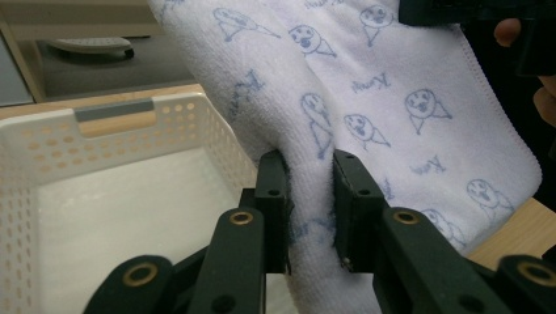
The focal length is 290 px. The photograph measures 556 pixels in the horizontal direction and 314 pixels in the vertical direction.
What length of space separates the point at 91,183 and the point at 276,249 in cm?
33.1

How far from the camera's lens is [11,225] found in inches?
9.01

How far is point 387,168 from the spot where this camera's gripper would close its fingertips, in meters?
0.043

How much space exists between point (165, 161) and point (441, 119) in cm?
32.1

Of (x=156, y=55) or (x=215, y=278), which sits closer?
(x=215, y=278)

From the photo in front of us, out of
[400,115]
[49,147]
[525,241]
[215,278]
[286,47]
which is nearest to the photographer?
[215,278]

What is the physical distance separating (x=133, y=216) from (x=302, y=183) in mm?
277

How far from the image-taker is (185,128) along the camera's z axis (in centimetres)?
37.3

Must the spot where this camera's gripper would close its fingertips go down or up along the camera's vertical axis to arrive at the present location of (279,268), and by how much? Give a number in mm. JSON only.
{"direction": "down", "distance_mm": 24}

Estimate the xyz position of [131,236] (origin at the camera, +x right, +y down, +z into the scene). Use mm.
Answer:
(-150, 81, 290)

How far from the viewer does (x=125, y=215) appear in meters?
0.306

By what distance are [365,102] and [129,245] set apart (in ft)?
0.862

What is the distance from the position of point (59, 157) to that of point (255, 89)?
31.7 cm

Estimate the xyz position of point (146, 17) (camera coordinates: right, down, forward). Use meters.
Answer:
(-0.585, -0.619, 1.250)

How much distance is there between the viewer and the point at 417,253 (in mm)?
59

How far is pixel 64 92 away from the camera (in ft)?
4.482

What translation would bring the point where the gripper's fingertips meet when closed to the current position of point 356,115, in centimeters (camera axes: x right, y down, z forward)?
(2.8, -2.8, 2.5)

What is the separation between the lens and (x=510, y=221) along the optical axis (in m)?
0.396

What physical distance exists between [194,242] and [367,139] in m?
0.230

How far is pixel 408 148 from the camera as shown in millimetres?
143

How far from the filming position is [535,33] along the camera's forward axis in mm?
159

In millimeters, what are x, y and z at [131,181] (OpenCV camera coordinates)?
(-176, 29, 340)

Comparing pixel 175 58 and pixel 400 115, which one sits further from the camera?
pixel 175 58

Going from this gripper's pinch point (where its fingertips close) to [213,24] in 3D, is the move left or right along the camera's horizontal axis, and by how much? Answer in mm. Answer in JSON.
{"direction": "left", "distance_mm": 33}

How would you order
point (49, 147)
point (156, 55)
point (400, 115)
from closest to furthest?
point (400, 115) < point (49, 147) < point (156, 55)

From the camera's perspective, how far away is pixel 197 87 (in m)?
0.528

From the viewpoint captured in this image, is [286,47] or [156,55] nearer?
[286,47]
